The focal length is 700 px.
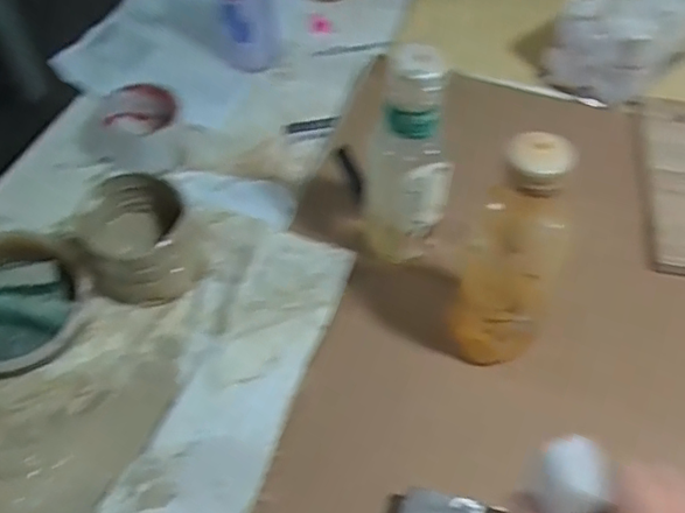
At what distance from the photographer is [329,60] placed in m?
0.796

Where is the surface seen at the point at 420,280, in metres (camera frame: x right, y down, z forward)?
(0.067, 0.021, 0.597)

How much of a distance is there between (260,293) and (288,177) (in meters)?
0.154

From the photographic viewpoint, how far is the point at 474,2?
88.0cm

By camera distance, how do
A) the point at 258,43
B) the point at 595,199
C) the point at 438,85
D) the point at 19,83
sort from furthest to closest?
the point at 19,83 > the point at 258,43 > the point at 595,199 > the point at 438,85

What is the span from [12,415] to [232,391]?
0.556 ft

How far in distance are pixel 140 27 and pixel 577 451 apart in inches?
27.67

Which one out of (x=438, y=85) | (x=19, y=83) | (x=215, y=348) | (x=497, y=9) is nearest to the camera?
(x=438, y=85)

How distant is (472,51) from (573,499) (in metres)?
0.660

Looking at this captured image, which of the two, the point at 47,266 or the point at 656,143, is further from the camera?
the point at 656,143

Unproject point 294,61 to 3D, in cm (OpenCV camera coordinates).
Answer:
(-5.3, -21.8, 77.9)

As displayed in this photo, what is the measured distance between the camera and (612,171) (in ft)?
2.246

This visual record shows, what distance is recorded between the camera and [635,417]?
60.8cm

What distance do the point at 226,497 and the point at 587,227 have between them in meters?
0.399

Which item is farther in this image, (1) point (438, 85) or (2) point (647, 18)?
(2) point (647, 18)

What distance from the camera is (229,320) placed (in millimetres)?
582

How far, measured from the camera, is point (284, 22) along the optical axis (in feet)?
2.700

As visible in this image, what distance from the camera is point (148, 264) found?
1.878ft

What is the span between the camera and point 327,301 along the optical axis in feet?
1.924

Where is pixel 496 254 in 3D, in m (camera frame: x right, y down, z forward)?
(0.103, -0.001, 0.462)

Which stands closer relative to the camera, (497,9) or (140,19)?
(140,19)

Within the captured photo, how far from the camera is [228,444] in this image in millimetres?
512

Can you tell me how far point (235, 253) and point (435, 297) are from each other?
7.19 inches
